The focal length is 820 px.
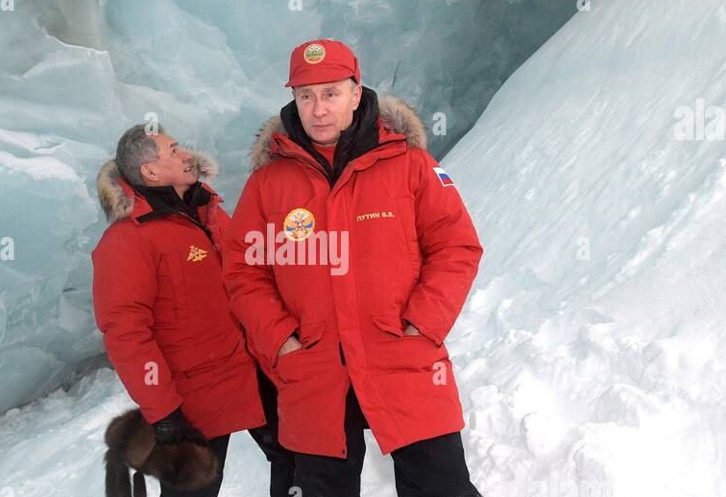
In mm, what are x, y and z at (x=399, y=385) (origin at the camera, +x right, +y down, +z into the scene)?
(85, 319, 1906)

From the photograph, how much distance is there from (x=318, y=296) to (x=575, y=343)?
3.78ft

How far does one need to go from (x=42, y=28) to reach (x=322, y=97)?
3001 mm

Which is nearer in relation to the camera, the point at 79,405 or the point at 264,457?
the point at 264,457

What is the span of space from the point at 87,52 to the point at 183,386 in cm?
275

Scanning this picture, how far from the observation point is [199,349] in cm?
233

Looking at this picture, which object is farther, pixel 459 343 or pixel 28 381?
pixel 28 381

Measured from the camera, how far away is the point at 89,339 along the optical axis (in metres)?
5.67

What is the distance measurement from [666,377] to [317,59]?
134 cm

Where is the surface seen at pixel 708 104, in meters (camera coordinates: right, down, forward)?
(1.44, -0.60, 3.61)

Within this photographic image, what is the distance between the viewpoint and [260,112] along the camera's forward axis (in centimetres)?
544

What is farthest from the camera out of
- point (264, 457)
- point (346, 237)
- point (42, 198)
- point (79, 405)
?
point (79, 405)

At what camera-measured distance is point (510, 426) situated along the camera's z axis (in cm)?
250

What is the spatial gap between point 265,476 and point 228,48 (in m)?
3.06

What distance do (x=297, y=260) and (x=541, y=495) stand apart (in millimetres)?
939

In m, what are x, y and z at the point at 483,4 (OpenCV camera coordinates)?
(0.91, -1.86, 6.47)

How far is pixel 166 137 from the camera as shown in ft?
7.67

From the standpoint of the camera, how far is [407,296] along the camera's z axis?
1.96 metres

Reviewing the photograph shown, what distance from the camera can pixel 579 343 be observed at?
272 centimetres

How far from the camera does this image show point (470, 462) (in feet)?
7.98

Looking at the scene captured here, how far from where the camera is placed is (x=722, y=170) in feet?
10.2

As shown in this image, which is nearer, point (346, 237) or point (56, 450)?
point (346, 237)

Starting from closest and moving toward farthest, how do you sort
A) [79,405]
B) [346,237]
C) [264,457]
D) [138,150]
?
[346,237] < [138,150] < [264,457] < [79,405]
